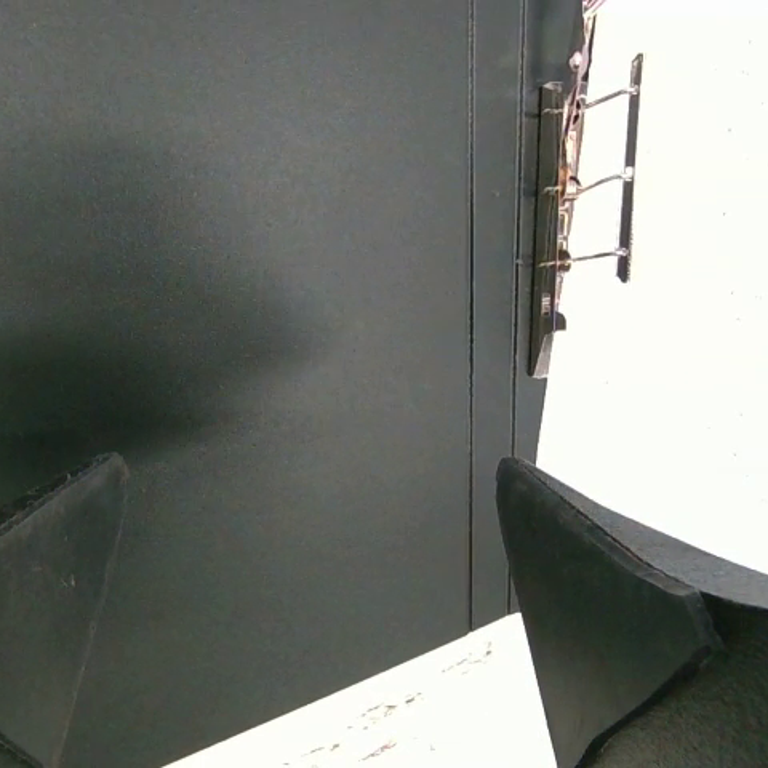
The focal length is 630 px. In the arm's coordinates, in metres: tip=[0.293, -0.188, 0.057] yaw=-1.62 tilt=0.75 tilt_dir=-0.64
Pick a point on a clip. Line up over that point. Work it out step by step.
Clip: pixel (554, 240)
Going straight down, the gripper lands at: (250, 421)
Error right in the picture ≈ 0.110 m
Error up in the picture ≈ 0.050 m
Picture right, in the arm's axes = (cos(yaw), sin(yaw)) = (cos(-1.62), sin(-1.62)) = (-0.049, -0.999)
Picture up, in the arm's axes = (-sin(yaw), cos(yaw)) = (0.999, -0.049)
Move = error right · picture right + error up · picture up = 0.110 · (-0.049, -0.999) + 0.050 · (0.999, -0.049) = (0.045, -0.112) m
Goal = tip + move = (0.293, -0.188) + (0.045, -0.112) = (0.338, -0.300) m
Distance to move = √(0.045² + (-0.112)²) = 0.121 m
Already lined up (within 0.02 m)? 0.121 ≥ 0.02, so no
